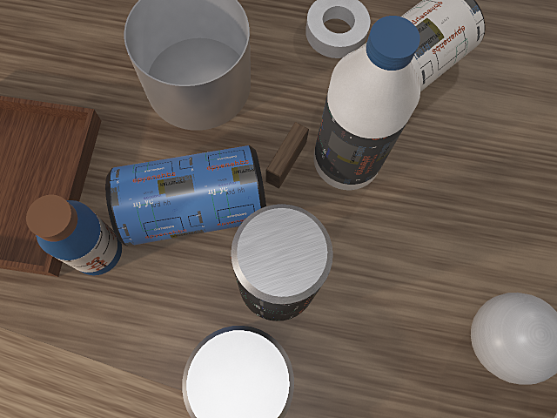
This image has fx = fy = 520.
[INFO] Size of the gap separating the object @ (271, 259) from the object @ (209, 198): 1.5cm
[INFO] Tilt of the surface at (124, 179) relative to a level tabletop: 19°
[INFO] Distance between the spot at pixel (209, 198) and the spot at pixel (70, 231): 10.3cm
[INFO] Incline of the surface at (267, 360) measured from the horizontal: 0°
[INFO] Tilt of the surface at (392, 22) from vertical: 90°
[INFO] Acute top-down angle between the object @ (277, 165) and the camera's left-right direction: 61°
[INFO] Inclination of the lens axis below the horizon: 72°
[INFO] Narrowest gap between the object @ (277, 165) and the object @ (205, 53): 5.7cm
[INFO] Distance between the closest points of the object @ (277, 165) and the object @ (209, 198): 0.7cm
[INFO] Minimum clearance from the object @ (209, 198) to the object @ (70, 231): 0.6cm
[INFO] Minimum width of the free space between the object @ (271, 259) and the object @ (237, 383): 1.1cm
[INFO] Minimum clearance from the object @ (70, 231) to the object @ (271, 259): 10.5cm
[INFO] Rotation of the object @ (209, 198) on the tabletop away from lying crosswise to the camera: 11°
